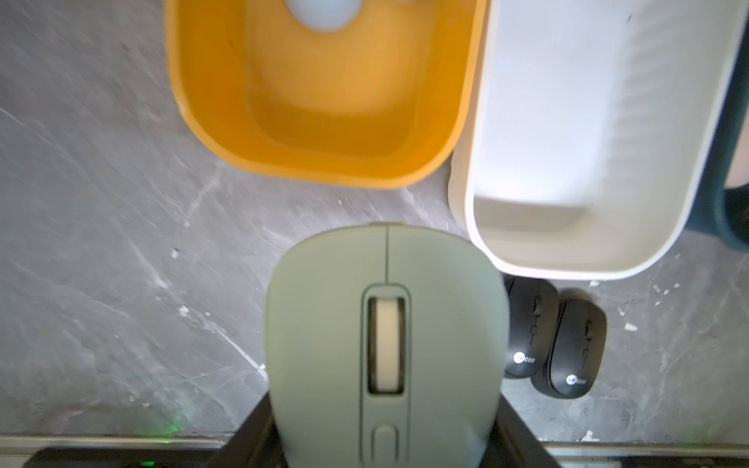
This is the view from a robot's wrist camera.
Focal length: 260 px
At its longest, the black mouse at x=565, y=377 measures roughly 4 inches.
The camera is separated from the black mouse at x=565, y=377 by 10 inches.
A gripper closing on the black mouse at x=565, y=377 needs an opening of about 2 inches.
